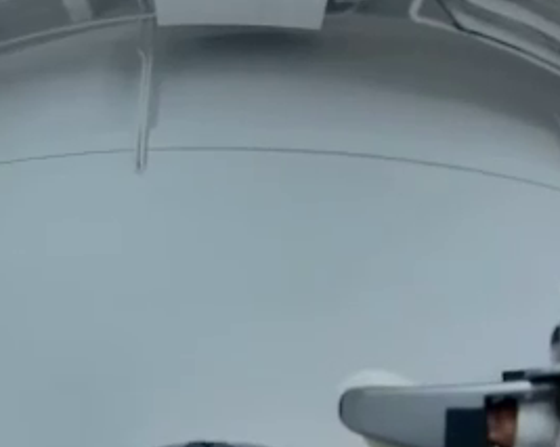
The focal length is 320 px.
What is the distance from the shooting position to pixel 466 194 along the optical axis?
1.433m

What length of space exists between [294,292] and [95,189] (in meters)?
0.879

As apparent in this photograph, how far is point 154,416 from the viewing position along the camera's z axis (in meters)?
0.816

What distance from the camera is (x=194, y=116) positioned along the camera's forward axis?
138.7cm

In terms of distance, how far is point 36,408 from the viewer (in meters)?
0.731

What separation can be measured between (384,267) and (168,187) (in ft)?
2.846

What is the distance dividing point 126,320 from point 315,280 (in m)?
0.672

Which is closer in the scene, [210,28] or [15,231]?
[15,231]

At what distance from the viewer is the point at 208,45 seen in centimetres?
164.0

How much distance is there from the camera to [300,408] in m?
0.914

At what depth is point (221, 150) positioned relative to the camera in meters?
1.313

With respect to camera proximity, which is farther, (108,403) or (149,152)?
(149,152)

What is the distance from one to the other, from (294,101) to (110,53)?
1025 mm

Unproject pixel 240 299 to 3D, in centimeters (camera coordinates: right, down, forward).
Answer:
(-12.8, 25.3, 104.3)

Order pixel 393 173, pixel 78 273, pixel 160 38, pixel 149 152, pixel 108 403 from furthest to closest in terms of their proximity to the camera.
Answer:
pixel 160 38, pixel 393 173, pixel 149 152, pixel 78 273, pixel 108 403

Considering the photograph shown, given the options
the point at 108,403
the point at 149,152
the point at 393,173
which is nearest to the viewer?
the point at 108,403

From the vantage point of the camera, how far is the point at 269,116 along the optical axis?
4.729 ft

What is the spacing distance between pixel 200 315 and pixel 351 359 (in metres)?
0.528

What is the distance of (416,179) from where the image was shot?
1410 mm

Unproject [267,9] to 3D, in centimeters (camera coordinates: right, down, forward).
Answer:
(-1.1, -98.3, 139.7)

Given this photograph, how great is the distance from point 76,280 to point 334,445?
106.7 centimetres

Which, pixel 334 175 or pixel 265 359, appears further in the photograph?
pixel 334 175

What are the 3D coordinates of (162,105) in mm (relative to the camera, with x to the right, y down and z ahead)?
(-514, -564, 1398)
